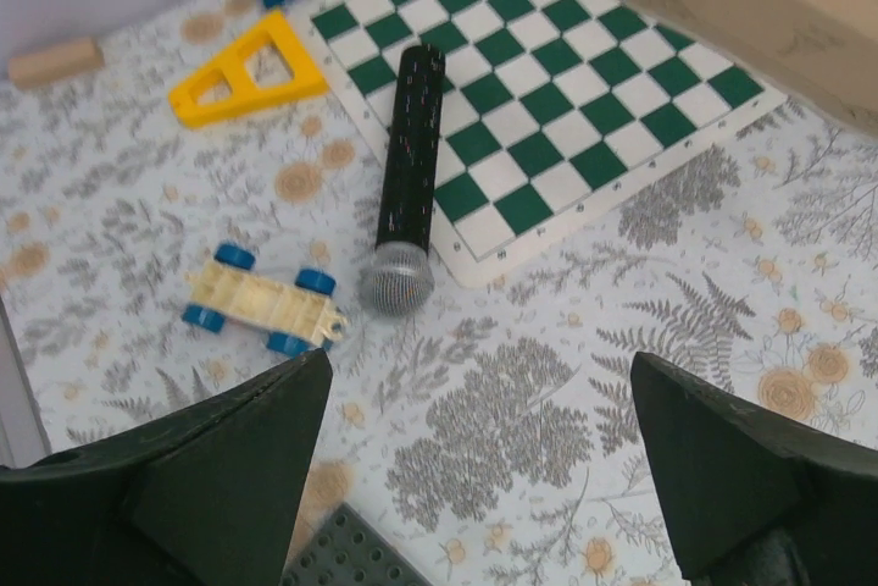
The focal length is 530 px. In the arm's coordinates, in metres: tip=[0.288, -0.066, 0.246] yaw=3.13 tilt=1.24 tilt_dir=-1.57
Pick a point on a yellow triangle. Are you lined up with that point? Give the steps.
Yellow triangle: pixel (223, 70)
Going straight down, the gripper lands at: (491, 445)
Error right in the picture ≈ -0.235 m
Error up in the picture ≈ 0.313 m
Picture right, in the arm's axes = (cos(yaw), sin(yaw)) = (cos(3.13), sin(3.13)) = (-1.000, 0.012)
Picture up, in the arm's axes = (-sin(yaw), cos(yaw)) = (-0.012, -1.000)
Move = error right * picture right + error up * picture up = -0.235 * (-1.000, 0.012) + 0.313 * (-0.012, -1.000) = (0.231, -0.316) m
New position = tip + move = (0.288, -0.066) + (0.231, -0.316) = (0.519, -0.382) m
Length of the move = sqrt(0.231^2 + (-0.316)^2) = 0.391 m
Lined up (within 0.02 m)? 0.391 >= 0.02, so no
